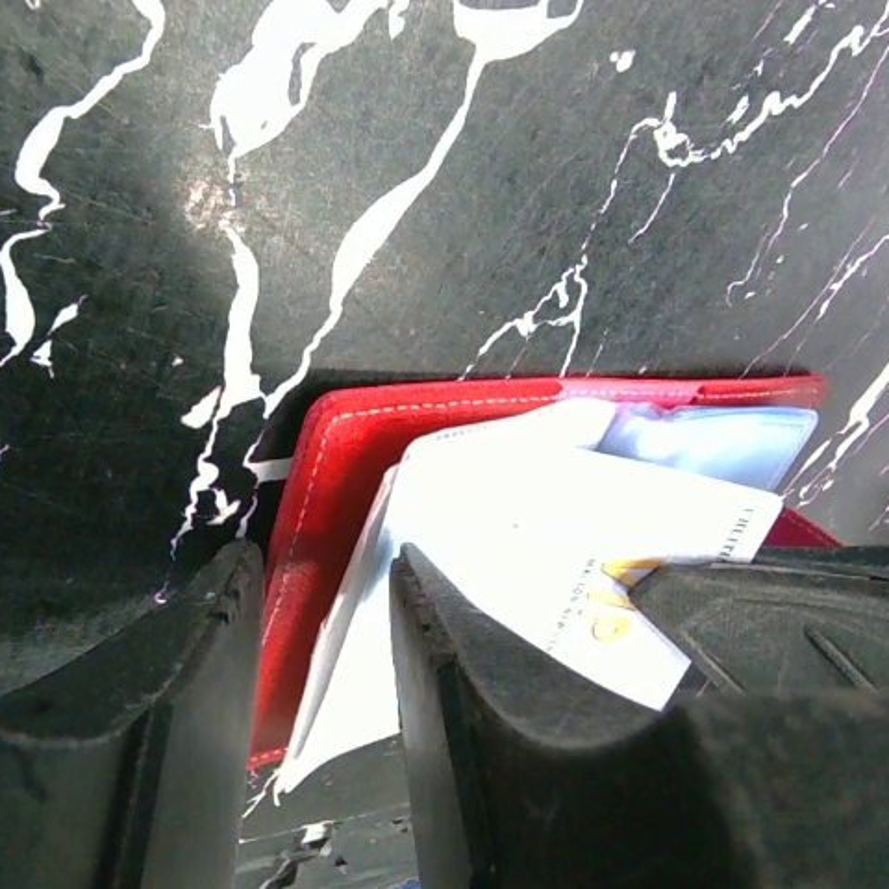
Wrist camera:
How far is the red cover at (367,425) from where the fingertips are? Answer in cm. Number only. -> 2.6
